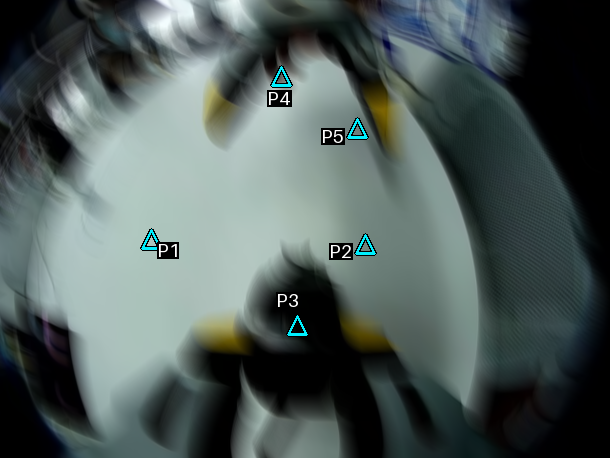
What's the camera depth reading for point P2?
19.0 cm.

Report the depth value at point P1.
20.9 cm.

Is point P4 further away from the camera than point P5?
No.

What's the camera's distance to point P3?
8.3 cm.

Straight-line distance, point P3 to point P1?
23.1 cm.

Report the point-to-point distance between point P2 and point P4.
20.8 cm.

